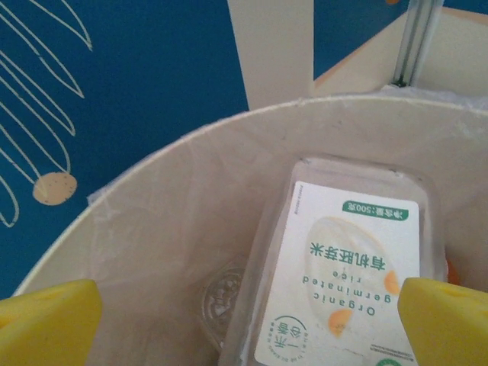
The separation between the fingertips and the bin seen at (168,207) measures 84 mm.
